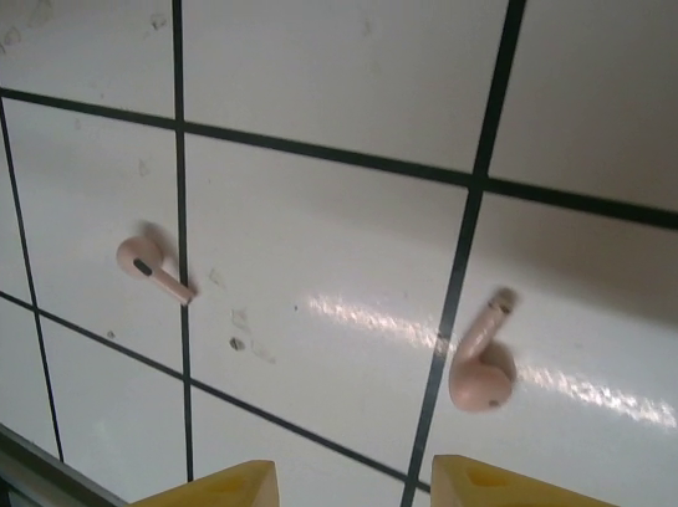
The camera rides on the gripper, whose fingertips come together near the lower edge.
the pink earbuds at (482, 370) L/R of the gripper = Right.
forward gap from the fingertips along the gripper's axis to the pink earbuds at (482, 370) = 44 mm.
